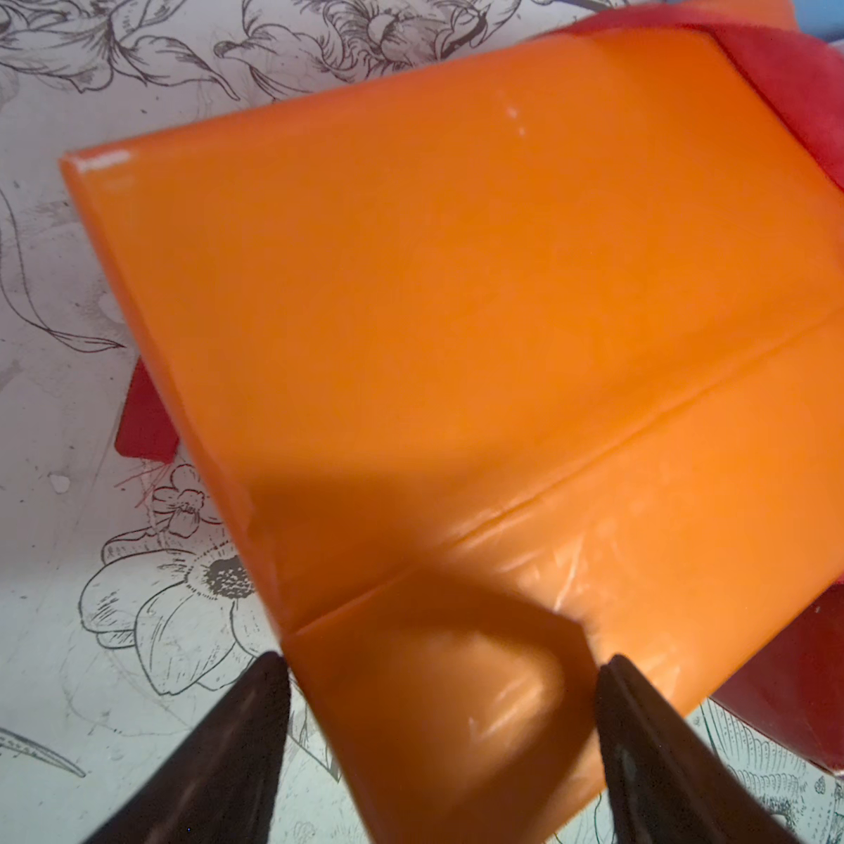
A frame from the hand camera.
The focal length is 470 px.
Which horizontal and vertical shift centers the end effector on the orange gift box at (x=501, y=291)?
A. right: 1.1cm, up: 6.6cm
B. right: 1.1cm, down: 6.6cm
A
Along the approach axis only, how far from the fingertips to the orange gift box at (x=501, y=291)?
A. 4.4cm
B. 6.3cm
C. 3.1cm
C
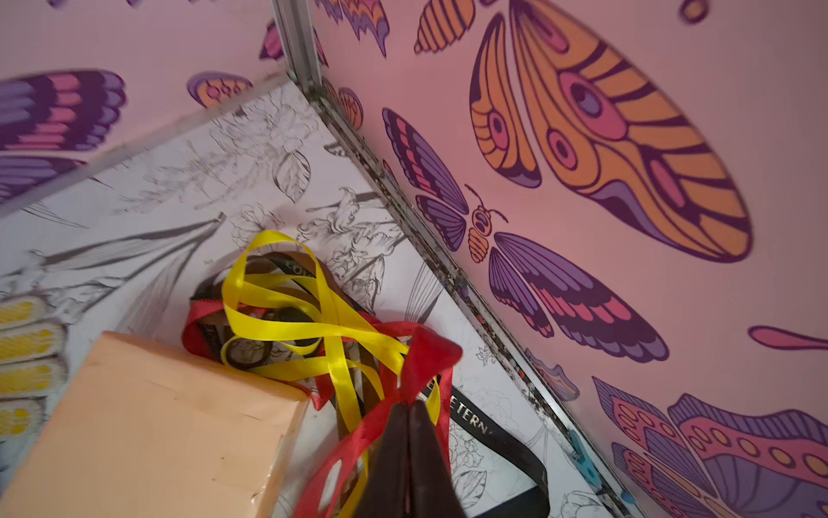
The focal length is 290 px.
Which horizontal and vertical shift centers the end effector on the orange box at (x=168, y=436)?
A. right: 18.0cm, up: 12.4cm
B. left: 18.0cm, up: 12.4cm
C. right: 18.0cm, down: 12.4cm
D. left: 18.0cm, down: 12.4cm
D
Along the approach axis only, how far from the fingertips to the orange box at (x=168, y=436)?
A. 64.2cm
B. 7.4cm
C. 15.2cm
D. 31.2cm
B
